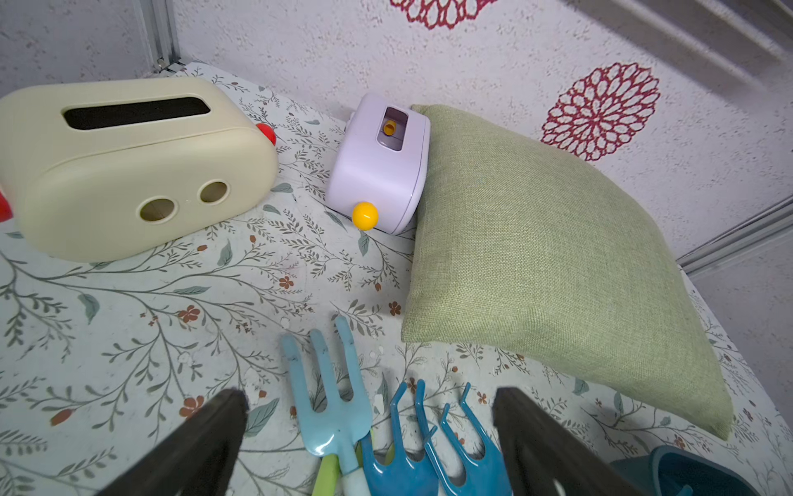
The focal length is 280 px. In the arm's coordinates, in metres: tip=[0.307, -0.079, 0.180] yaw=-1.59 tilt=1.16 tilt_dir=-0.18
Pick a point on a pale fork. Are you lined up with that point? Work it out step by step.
Pale fork: pixel (329, 412)
Going straight down, the gripper lands at: (307, 444)
Gap right in the image ≈ 0.015 m
Gap up in the image ≈ 0.021 m
Image right, in the arm's axes = (cos(yaw), sin(yaw)) = (cos(-1.59), sin(-1.59)) = (-0.019, -1.000)
Image up, in the arm's axes = (-sin(yaw), cos(yaw)) = (1.000, -0.019)
Move = gap right × image right + gap up × image up = 0.015 × (-0.019, -1.000) + 0.021 × (1.000, -0.019) = (0.021, -0.015) m
Goal = tip + move = (0.307, -0.079) + (0.021, -0.015) = (0.328, -0.094) m
Length of the move = √(0.021² + (-0.015)²) = 0.026 m
Lined up (within 0.02 m)? 0.026 ≥ 0.02, so no
